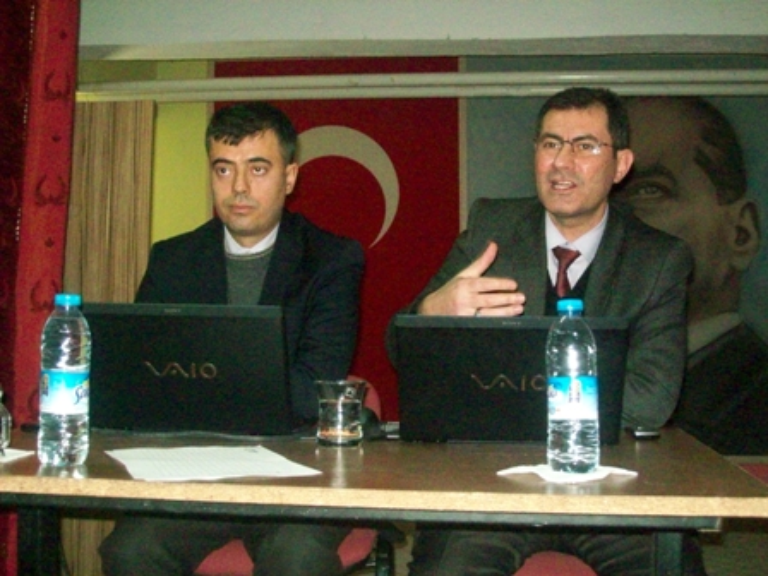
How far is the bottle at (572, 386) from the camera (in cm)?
125.0
